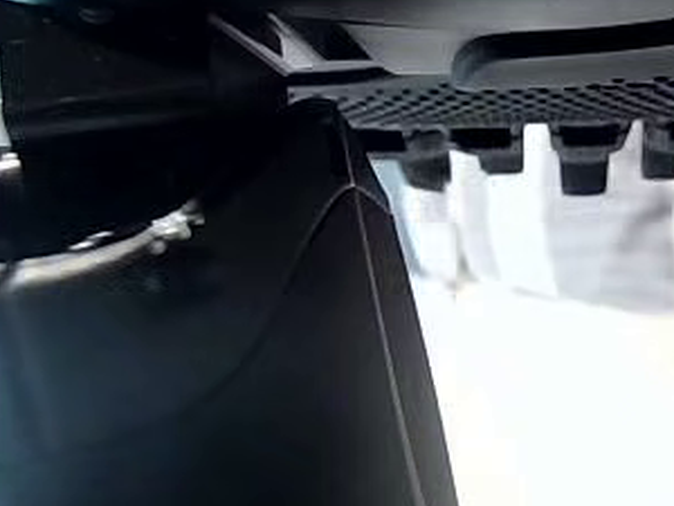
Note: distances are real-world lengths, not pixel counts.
<question>Judging from the image, how far is the point at x=19, y=502 from the point at x=412, y=59? Answer in a sentence.</question>
<answer>Measured point to point, the point at x=19, y=502 and the point at x=412, y=59 are 5.1 cm apart.</answer>
<question>Distance of the point at x=412, y=59 from the lens? Answer in a sentence.</question>
<answer>Along the camera's viewing axis, the point at x=412, y=59 is 6.9 cm out.</answer>
<question>What's the depth to the point at x=198, y=477? Answer in a sentence.</question>
<answer>Relative to the camera, the point at x=198, y=477 sits at a depth of 5.8 cm.</answer>
<question>what is distance of the point at x=376, y=480 to the camera
Answer in a sentence.</question>
<answer>Measured from the camera, the point at x=376, y=480 is 6.6 cm away.</answer>
<question>Where along the depth axis is the point at x=367, y=214, counting from the camera? Answer in a sentence.</question>
<answer>The point at x=367, y=214 appears at a camera distance of 6.7 cm.</answer>
<question>From the camera, how far is the point at x=401, y=446? Answer in a sentence.</question>
<answer>Along the camera's viewing axis, the point at x=401, y=446 is 6.9 cm out.</answer>
<question>Depth to the point at x=430, y=486, please. Answer in a sentence.</question>
<answer>The image puts the point at x=430, y=486 at a depth of 7.4 cm.</answer>
